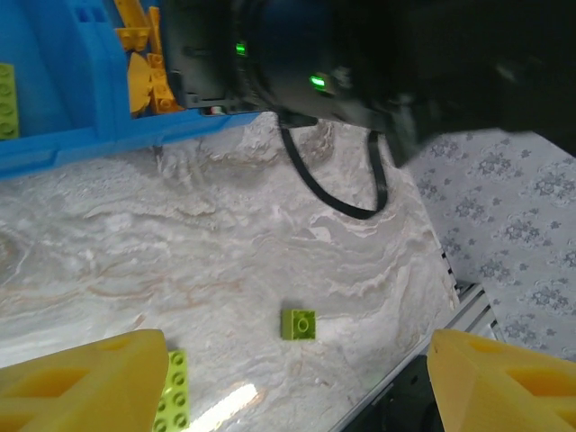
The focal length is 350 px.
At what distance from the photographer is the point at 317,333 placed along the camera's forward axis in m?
0.408

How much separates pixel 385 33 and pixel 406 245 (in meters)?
0.469

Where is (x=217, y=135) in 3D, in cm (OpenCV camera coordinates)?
(-8.4, -9.1, 39.5)

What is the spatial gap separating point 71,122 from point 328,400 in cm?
38.3

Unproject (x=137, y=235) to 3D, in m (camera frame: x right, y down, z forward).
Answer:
(-0.142, 0.017, 0.322)

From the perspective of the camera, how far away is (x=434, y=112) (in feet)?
0.311

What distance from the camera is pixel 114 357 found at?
0.238ft

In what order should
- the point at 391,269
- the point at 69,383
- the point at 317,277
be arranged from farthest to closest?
1. the point at 391,269
2. the point at 317,277
3. the point at 69,383

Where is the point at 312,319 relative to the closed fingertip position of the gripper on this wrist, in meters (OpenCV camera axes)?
(0.021, 0.077, 0.289)

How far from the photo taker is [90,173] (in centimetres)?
31.2

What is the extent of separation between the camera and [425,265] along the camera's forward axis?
21.79 inches

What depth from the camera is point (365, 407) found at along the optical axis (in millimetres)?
420

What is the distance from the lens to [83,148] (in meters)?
0.267

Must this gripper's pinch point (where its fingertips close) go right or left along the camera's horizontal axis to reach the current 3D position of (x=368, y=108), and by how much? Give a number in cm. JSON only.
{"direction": "right", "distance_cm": 2.3}

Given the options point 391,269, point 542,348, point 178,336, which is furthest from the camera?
point 542,348

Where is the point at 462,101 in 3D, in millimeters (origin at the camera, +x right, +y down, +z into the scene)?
(42, -28, 87)

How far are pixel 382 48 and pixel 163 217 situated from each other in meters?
0.284

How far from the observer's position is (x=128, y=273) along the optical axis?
31.0 centimetres

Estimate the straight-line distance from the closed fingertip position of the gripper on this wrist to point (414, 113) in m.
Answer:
0.081

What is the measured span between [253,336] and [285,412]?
86mm

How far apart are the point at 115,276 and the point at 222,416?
0.162m

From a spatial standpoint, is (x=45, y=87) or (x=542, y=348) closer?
(x=45, y=87)

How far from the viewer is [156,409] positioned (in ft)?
0.291

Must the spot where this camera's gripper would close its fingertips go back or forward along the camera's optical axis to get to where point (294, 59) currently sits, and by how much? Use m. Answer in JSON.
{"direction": "forward", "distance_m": 0.025}

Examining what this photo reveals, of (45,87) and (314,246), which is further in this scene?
(314,246)

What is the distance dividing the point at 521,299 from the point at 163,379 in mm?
659

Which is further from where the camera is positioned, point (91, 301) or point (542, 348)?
point (542, 348)
